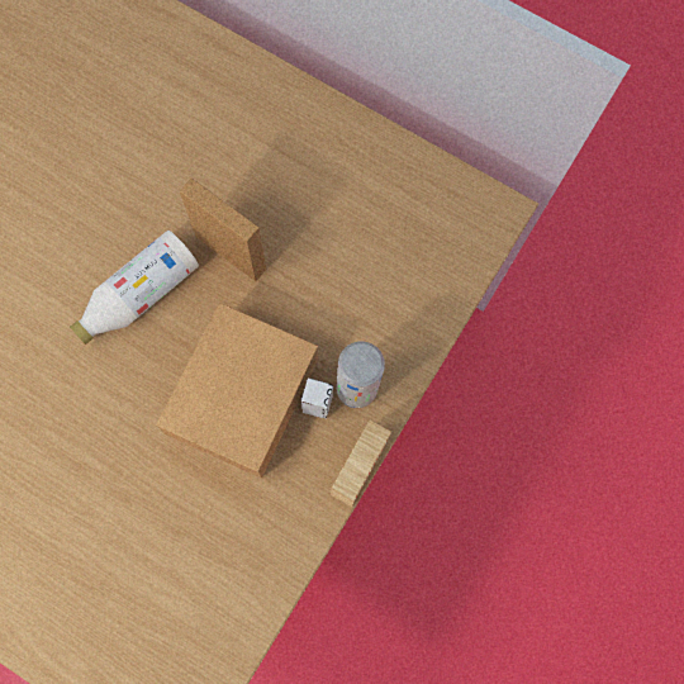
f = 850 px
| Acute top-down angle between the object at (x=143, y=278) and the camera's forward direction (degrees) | 42 |
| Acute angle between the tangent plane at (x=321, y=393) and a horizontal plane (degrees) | 0 |
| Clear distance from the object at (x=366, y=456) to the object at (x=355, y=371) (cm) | 3 |
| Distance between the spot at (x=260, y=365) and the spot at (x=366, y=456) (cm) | 17 |
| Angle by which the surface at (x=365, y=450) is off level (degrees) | 0 |
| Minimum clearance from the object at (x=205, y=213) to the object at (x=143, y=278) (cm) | 3 |
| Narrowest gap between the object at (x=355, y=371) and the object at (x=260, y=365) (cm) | 4 |
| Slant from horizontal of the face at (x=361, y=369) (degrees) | 0 |
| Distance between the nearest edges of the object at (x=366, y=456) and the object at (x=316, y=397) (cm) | 5 |
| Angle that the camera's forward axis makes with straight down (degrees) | 16 |
